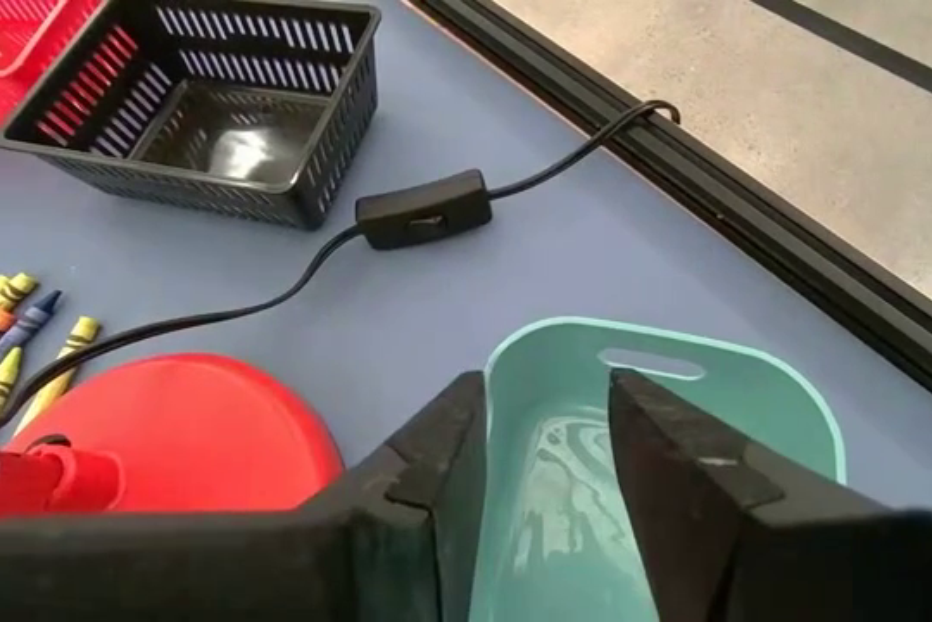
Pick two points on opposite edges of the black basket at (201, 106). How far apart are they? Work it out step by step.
Real size ≈ 15.3 cm
Opposite edges: (52, 68), (369, 123)
Size in pixels = sqrt((369 - 52)^2 + (123 - 68)^2) = 322 px
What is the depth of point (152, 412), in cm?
21.8
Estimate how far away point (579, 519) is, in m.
0.206
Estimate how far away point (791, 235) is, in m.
0.234
